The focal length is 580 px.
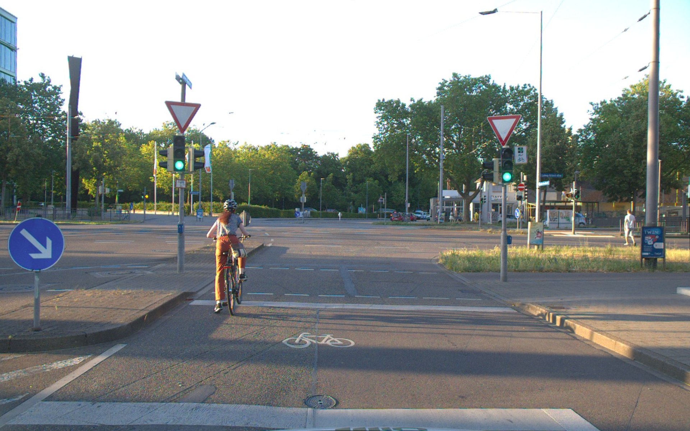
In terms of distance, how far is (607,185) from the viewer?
206 ft

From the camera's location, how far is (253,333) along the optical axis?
756cm

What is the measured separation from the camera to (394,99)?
69.4 metres

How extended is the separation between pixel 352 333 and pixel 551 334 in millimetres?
2720

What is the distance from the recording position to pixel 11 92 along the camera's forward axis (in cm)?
7281

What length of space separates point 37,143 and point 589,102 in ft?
213

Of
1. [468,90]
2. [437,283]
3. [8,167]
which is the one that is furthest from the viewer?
[468,90]

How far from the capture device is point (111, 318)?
300 inches

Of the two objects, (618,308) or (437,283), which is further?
(437,283)

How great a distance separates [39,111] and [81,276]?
65678 millimetres

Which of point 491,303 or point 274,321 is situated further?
point 491,303

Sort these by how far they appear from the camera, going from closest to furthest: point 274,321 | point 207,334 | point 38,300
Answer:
point 207,334, point 274,321, point 38,300

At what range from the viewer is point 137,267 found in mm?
15522

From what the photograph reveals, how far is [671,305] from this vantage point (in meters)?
9.65

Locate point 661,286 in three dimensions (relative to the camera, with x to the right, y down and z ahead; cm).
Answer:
(669, 154, 1249)

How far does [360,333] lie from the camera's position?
303 inches

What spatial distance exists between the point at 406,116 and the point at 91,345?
61637mm

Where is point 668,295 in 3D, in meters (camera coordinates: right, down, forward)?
(6.05, 1.51, 11.05)

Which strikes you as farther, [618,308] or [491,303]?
[491,303]

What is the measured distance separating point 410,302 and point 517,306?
192cm

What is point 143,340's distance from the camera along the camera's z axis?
7.05 meters

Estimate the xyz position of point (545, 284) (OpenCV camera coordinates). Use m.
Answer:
(4.47, 1.58, 13.30)

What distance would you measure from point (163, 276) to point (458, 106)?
196 feet
